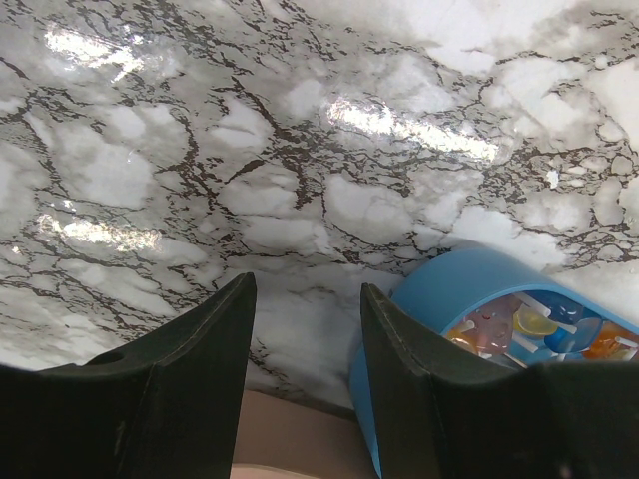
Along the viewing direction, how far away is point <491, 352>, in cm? 16.8 cm
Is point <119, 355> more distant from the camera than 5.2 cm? yes
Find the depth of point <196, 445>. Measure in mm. 86 mm
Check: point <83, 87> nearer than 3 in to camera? no
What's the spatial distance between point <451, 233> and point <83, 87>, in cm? 14.3 cm
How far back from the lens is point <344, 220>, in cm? 15.3 cm
